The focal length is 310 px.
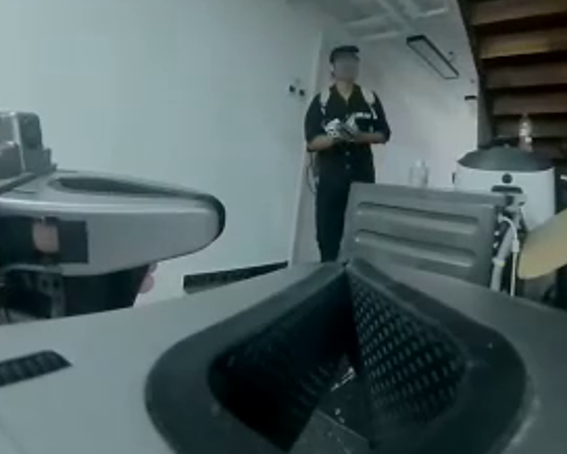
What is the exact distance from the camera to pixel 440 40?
3052 mm

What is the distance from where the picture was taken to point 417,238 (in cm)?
94.4

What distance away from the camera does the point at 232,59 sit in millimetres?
2040

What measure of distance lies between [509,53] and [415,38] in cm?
122.1

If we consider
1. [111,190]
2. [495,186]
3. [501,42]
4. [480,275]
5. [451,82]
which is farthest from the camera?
[451,82]

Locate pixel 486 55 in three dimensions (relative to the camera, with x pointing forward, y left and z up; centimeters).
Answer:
(165.3, -140.8, 110.7)

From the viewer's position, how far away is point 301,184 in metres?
2.76

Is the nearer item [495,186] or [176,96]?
[495,186]

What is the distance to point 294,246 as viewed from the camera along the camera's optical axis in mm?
2868

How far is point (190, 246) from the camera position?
0.16 meters

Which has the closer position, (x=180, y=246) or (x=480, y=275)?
(x=180, y=246)

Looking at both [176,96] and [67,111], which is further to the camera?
[176,96]

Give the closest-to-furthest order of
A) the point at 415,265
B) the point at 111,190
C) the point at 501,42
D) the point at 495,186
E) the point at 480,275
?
1. the point at 111,190
2. the point at 480,275
3. the point at 415,265
4. the point at 495,186
5. the point at 501,42

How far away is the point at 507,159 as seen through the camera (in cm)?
131.9

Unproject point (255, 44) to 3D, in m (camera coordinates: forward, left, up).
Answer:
(2.108, 0.259, 1.333)

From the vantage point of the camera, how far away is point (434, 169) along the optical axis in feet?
13.33

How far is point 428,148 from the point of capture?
388.1 centimetres

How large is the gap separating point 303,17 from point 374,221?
2155 mm

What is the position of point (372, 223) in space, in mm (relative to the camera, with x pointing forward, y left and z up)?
(1065, -295, 2)

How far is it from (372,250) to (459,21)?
2866mm

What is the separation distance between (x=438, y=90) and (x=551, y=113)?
2.35m

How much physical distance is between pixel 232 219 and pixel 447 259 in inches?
68.22

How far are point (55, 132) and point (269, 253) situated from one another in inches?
68.13
